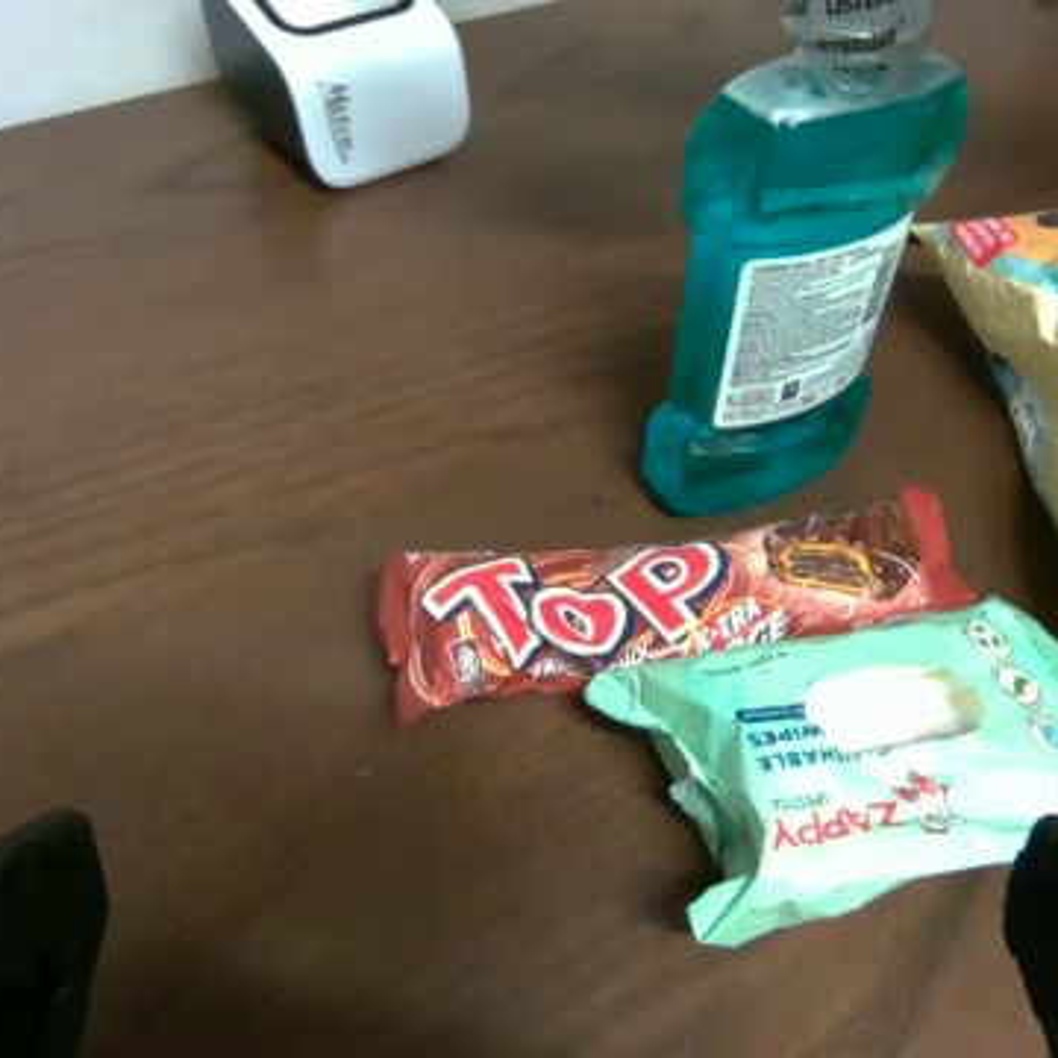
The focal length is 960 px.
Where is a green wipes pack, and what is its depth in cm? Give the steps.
Pixel: (874, 750)
Edge pixels: (878, 630), (916, 877)
Apparent size = √((916 − 878)² + (877 − 630)²) = 250 px
Actual size ≈ 6.2 cm
Distance from the camera = focal length × actual size / apparent size = 960 × 6.2 / 250 = 23.8 cm
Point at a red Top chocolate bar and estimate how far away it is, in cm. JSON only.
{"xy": [501, 621], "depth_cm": 25.6}
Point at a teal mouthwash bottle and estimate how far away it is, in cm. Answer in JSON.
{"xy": [827, 133], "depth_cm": 23.4}
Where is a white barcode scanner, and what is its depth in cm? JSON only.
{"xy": [345, 69], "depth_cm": 41.2}
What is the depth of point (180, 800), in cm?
24.3
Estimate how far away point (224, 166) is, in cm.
45.9
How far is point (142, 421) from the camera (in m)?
0.337
